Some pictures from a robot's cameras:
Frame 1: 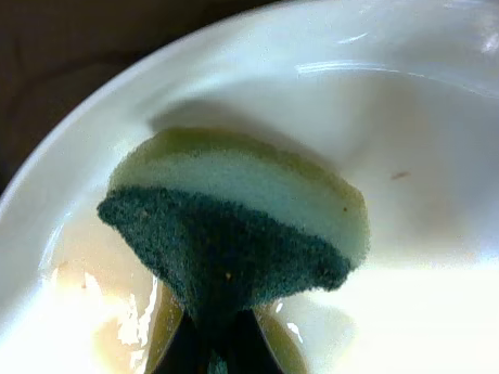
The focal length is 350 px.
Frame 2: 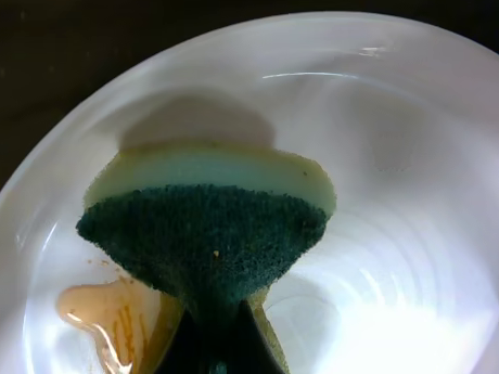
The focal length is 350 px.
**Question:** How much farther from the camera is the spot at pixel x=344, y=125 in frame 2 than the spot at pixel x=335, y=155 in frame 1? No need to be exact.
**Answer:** 2 cm.

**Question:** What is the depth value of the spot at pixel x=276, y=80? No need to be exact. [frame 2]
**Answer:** 10 cm.

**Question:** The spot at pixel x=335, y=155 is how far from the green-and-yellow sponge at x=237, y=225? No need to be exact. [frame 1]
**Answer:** 3 cm.

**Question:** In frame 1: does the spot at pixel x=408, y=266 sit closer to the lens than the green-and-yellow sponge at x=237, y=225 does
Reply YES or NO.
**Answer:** NO.

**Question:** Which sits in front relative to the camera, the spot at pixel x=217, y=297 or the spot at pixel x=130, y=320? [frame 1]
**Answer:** The spot at pixel x=217, y=297.

